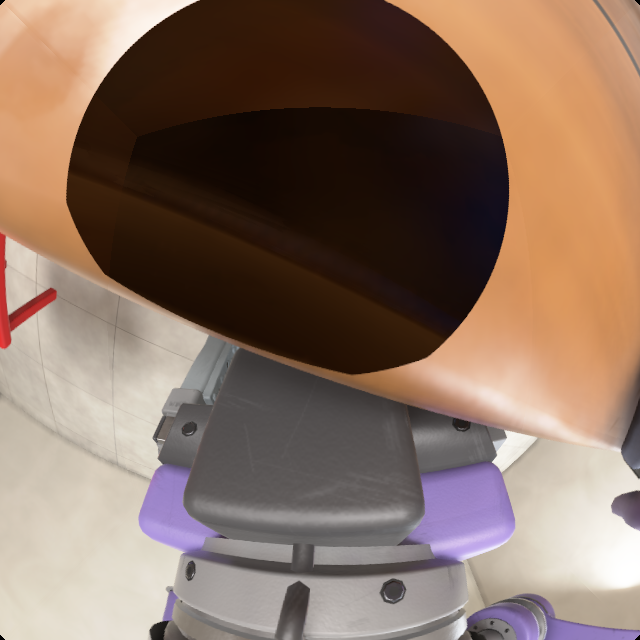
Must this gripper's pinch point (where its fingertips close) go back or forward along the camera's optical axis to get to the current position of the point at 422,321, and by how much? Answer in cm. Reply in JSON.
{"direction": "back", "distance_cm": 9.5}

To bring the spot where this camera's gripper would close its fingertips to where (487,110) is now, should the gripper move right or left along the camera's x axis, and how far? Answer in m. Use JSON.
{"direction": "right", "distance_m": 0.040}

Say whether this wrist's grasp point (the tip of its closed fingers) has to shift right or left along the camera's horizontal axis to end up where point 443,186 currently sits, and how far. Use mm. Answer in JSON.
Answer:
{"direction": "right", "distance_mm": 25}

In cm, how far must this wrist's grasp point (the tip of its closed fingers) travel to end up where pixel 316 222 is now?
10.6

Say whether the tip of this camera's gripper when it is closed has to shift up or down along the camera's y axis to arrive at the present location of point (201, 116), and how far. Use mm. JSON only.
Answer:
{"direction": "up", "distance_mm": 21}

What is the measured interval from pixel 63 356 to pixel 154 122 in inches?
52.46

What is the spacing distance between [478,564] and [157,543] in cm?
250.9

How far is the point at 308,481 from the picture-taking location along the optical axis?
0.029 meters

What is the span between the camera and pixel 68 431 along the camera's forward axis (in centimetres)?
100.0

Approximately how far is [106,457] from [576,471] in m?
3.209

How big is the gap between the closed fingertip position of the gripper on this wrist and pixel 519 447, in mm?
2370

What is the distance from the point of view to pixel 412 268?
2.70 inches

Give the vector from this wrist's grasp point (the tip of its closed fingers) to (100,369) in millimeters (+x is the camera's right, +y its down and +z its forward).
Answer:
(-912, 230, 680)

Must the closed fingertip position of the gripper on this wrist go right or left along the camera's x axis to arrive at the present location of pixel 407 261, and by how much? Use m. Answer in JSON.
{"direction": "right", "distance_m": 0.017}

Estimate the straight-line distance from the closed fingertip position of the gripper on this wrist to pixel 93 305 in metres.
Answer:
0.993

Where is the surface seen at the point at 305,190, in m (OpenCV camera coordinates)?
(-0.003, -0.030, 0.057)

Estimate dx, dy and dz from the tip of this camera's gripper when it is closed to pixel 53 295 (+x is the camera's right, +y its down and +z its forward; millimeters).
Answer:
(-741, -42, 319)

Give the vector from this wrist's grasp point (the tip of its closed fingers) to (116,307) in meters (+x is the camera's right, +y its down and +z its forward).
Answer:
(-0.707, -0.018, 0.582)

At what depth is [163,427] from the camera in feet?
0.230

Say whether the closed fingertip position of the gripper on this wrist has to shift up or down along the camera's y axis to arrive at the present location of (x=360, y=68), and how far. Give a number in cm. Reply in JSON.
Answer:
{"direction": "up", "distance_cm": 3.4}
